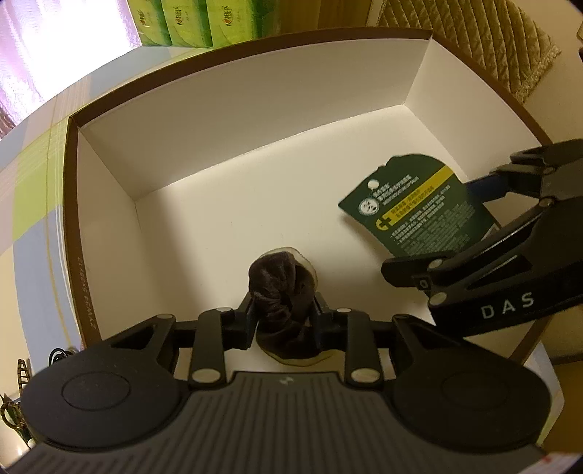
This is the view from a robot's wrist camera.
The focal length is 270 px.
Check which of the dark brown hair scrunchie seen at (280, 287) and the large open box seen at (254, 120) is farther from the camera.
It would be the large open box.

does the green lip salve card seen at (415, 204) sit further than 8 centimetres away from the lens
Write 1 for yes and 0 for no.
1

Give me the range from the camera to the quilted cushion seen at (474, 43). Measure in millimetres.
Roughly 368 millimetres.

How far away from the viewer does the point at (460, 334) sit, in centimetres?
I'd estimate 7.7 centimetres.

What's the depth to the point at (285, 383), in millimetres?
Depth: 59 millimetres.

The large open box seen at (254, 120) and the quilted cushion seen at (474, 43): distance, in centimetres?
The distance is about 54.5 centimetres.

